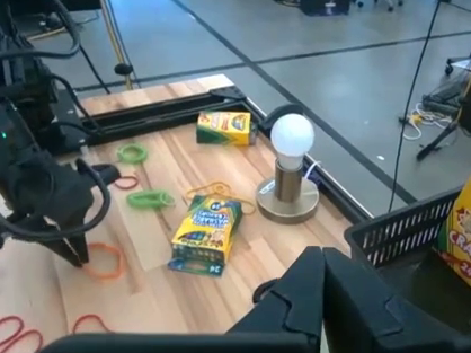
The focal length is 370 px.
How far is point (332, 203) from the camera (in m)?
0.588
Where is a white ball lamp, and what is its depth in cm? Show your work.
Pixel: (286, 196)
Opposite edges: (287, 114), (287, 223)
Size in the image = 223 − 114 = 109 px
Actual size ≈ 15.9 cm
Distance = focal length × actual size ÷ size in the image = 370 × 15.9 ÷ 109 = 54.0 cm
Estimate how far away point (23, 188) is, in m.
0.377
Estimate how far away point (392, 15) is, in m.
4.593
